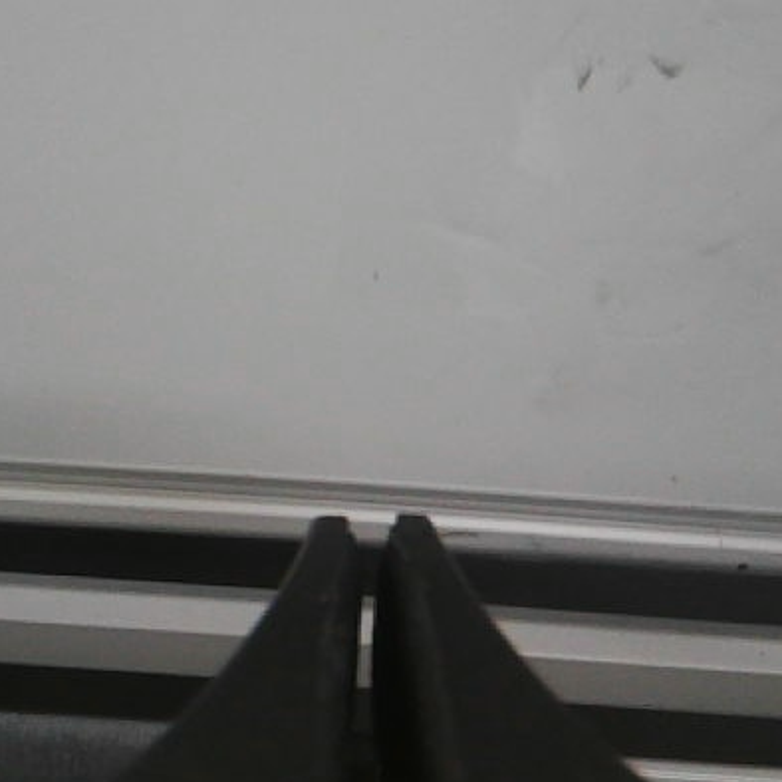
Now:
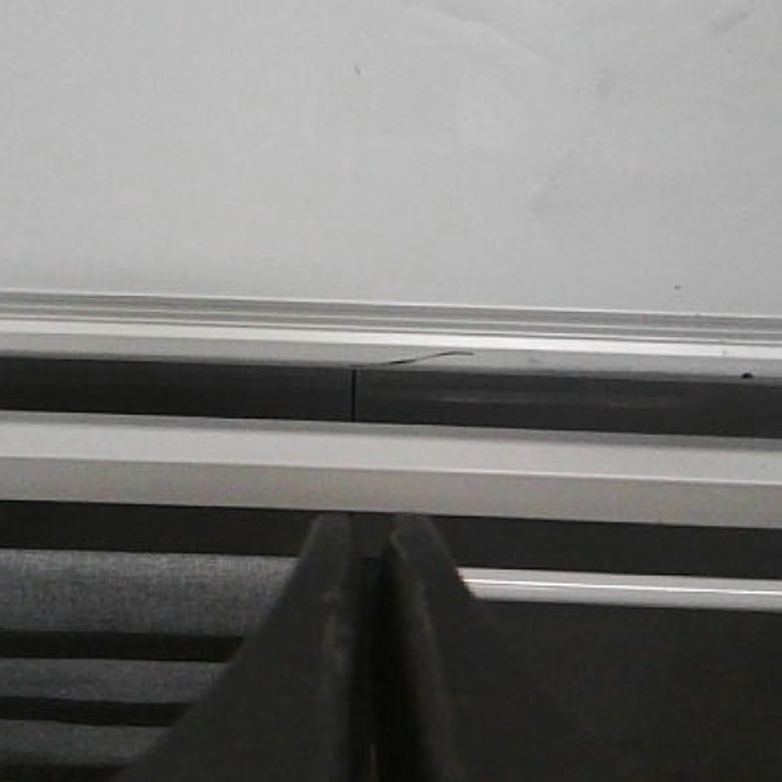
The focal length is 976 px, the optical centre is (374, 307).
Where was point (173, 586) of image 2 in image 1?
hidden
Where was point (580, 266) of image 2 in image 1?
[580, 456]
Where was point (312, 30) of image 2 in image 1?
[335, 239]
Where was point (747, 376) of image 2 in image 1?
[742, 566]
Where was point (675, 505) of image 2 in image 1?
[675, 691]
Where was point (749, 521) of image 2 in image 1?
[748, 709]
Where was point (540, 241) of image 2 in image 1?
[542, 431]
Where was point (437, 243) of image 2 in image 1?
[444, 429]
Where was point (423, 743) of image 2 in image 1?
on the gripper
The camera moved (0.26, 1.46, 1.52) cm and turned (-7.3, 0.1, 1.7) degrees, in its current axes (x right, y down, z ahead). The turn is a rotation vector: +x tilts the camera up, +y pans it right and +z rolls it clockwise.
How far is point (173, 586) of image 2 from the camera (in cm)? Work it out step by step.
Match in image 1: hidden, so can't triangulate
Depth ≈ 32.3 cm
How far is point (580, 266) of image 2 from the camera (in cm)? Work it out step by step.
Match in image 1: (580, 456)
Lens distortion: small
Without the rotation = (580, 456) rotated by (7.3, -0.1, -1.7) degrees = (578, 324)
Shift in y = 324 - 266 = 58 px
Pixels from centre = 324 - 307 = 17 px
Depth = (focal length · move down - pixels from centre · move ahead) / shift = (976 · 1.46 - 17 · 1.52) / 58 = (1424.96 - 25.84) / 58 = 1399.12 / 58 = 24.1 cm
